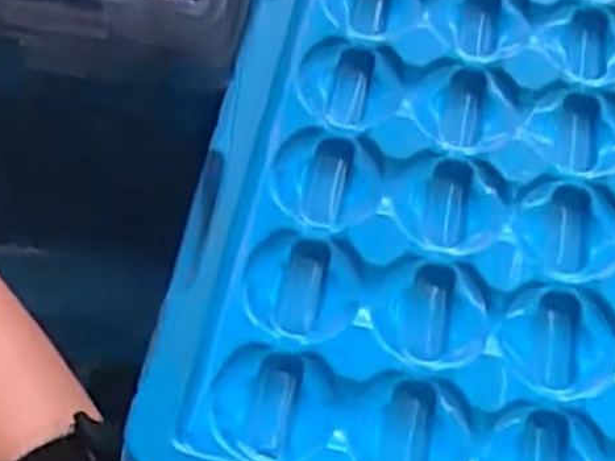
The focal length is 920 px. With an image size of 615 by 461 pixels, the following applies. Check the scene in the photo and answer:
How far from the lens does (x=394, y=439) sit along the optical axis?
267mm

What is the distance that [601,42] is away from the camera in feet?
1.112

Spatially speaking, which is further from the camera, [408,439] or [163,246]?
[163,246]

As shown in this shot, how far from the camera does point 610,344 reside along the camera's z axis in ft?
0.922

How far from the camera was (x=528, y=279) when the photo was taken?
289 mm

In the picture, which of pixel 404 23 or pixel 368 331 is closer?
pixel 368 331

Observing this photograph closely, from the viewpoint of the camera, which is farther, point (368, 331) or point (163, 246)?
point (163, 246)

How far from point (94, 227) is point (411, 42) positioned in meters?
0.318

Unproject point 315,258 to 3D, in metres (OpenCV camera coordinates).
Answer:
(0.003, 0.009, 0.297)

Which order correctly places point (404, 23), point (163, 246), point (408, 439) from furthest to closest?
point (163, 246), point (404, 23), point (408, 439)

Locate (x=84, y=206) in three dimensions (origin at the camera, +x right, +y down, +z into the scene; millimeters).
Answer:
(-137, -15, 577)

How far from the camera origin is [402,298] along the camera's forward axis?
28.8 cm

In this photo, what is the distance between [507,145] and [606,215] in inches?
1.59

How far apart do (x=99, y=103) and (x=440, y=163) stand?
0.741 ft

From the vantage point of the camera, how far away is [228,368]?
0.894 feet

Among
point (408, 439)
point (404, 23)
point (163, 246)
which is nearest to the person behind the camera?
point (408, 439)

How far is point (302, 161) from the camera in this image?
306 mm

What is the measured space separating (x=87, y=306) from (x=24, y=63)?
240mm

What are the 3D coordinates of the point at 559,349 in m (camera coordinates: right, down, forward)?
(0.077, 0.037, 0.281)

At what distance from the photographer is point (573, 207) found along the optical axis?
30.7 centimetres

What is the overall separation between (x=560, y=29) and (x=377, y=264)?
12.5 centimetres

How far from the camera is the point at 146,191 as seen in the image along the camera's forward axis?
550 mm

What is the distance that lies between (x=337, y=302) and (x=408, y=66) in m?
0.097
